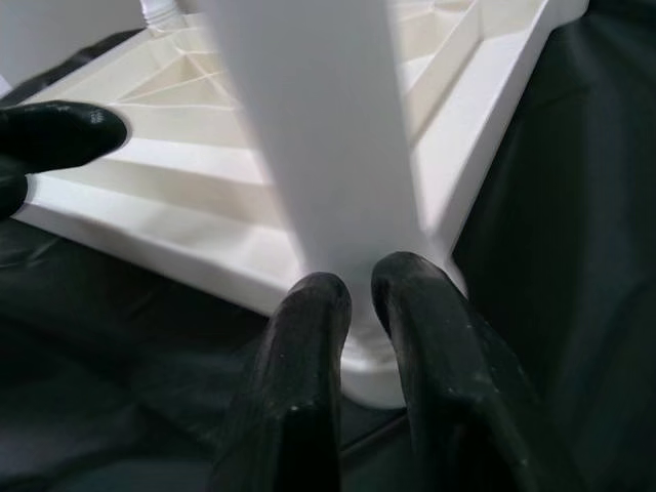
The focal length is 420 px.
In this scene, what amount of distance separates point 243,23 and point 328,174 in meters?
0.032

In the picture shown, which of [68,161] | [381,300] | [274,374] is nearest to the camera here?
[274,374]

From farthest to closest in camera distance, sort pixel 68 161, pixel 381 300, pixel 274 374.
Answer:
pixel 68 161
pixel 381 300
pixel 274 374

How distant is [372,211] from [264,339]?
38 millimetres

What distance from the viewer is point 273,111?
0.080 metres

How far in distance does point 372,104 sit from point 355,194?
0.064 feet

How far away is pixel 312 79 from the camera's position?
76 millimetres

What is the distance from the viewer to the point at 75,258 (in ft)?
0.856

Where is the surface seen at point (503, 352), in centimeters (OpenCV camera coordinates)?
(2.6, 1.7, 6.2)

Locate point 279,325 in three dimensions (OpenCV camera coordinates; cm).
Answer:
(-0.8, 1.5, 7.2)

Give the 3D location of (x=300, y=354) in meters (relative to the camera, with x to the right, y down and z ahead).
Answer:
(-0.004, 0.017, 0.063)

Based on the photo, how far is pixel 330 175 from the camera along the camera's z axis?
0.088m

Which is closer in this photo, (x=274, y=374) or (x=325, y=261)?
(x=274, y=374)

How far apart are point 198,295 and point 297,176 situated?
143 millimetres

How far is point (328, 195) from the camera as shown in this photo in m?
0.091

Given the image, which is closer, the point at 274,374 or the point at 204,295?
the point at 274,374

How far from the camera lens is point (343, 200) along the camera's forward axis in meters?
0.091

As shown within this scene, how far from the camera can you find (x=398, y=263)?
0.275ft

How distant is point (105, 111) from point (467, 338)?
0.616 ft

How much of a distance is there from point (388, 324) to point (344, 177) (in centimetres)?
3.2

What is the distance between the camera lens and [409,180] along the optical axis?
0.303 ft

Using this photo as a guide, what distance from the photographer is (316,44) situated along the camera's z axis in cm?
7.3
